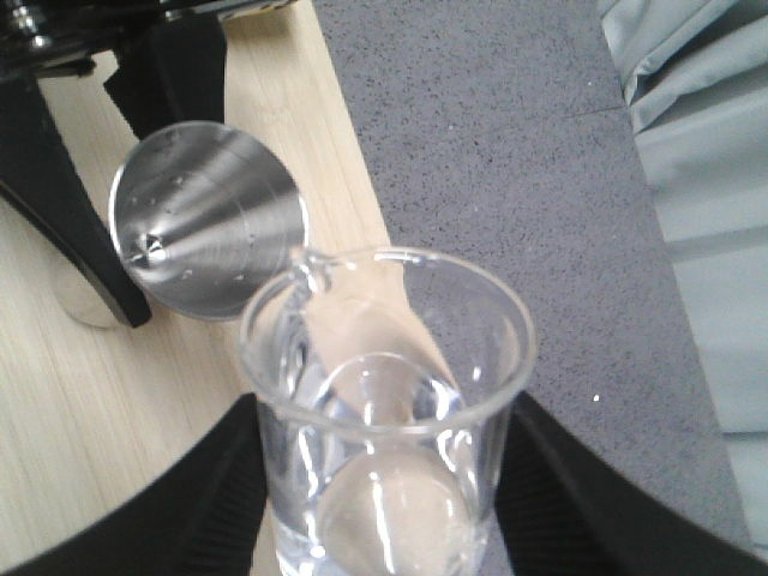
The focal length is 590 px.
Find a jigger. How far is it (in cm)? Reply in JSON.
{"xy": [209, 210], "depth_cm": 14.9}
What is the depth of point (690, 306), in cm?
56.0
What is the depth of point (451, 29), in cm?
41.6
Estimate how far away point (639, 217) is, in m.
0.528
